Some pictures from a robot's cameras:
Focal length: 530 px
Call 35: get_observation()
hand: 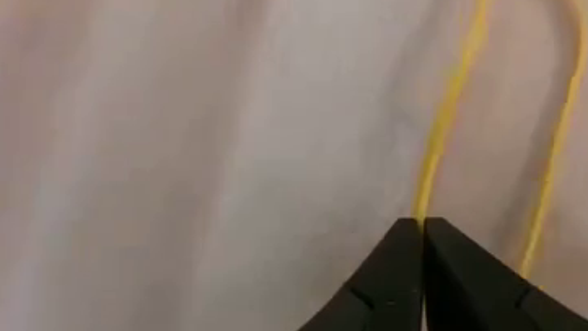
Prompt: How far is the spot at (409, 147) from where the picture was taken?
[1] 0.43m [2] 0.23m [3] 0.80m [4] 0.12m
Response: 4

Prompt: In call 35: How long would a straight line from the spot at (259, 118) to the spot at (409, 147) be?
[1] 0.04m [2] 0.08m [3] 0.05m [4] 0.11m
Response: 1

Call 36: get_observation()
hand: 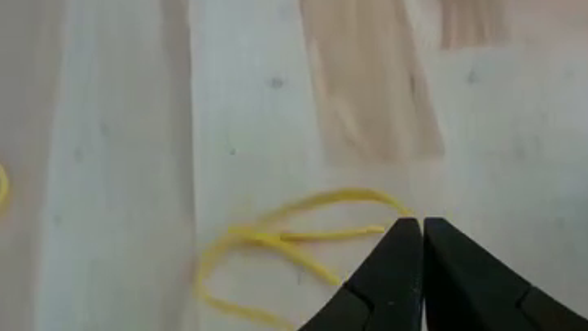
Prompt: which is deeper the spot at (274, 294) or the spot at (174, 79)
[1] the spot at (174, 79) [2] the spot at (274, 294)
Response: 1

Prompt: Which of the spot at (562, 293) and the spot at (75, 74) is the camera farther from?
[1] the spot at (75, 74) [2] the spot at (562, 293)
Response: 1

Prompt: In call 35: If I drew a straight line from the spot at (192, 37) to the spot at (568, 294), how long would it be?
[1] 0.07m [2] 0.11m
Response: 2

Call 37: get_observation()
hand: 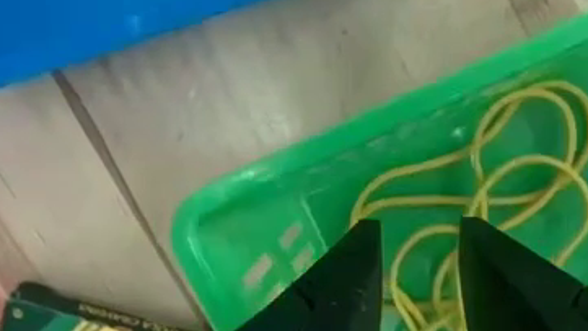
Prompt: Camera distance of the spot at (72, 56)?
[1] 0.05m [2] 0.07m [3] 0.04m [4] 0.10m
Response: 4

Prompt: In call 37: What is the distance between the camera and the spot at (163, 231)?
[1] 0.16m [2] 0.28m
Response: 1

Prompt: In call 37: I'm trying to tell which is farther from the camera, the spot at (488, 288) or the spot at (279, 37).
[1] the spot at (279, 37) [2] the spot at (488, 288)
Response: 1

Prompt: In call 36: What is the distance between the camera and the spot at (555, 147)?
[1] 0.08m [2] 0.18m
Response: 2

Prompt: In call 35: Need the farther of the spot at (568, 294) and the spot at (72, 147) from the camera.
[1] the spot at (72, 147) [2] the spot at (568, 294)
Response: 1

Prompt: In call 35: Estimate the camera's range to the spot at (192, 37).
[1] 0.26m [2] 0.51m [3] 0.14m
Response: 3

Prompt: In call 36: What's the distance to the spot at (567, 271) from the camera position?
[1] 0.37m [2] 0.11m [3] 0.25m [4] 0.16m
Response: 4

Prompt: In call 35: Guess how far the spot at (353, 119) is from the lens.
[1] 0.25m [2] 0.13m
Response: 2

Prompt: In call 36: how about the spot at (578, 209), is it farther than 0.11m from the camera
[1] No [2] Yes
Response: 2

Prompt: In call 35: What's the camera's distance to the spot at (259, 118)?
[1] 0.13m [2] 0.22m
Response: 1

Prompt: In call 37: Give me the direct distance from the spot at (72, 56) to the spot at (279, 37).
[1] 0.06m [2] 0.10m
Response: 1

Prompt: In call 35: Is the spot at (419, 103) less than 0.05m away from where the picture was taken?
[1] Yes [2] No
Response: 2

